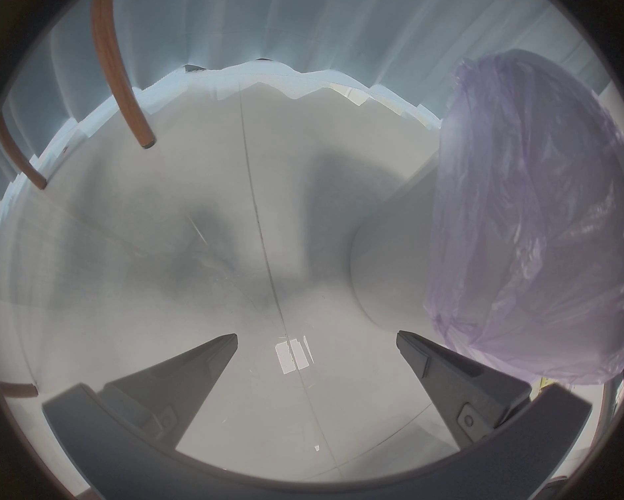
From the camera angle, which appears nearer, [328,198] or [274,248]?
[274,248]

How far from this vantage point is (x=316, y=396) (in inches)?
6.34

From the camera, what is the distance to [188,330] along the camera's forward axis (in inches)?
5.79

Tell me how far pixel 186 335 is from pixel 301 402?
0.15m

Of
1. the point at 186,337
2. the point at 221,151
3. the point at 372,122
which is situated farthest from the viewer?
the point at 372,122

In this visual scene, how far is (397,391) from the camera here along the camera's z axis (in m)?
0.18

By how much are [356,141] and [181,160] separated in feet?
1.04

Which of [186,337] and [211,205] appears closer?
[186,337]

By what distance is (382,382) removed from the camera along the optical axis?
0.608 ft

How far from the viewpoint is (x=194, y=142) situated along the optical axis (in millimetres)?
211

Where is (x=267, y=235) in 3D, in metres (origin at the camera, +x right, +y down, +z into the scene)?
(-0.053, -0.018, 0.203)

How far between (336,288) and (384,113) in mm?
533

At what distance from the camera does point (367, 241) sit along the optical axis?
0.20 meters

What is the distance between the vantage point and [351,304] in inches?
8.16

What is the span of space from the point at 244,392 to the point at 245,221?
0.20 m

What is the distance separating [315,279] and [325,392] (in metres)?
0.14

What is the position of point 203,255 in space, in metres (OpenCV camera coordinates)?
(-0.122, 0.006, 0.175)

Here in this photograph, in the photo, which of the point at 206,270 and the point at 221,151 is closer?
the point at 206,270

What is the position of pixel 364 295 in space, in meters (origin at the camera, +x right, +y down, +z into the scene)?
(0.062, 0.054, 0.195)

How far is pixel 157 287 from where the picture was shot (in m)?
0.15

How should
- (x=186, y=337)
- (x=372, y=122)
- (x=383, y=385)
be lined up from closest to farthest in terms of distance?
1. (x=186, y=337)
2. (x=383, y=385)
3. (x=372, y=122)

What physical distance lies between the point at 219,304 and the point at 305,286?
0.322ft

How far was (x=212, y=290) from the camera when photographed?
0.17m
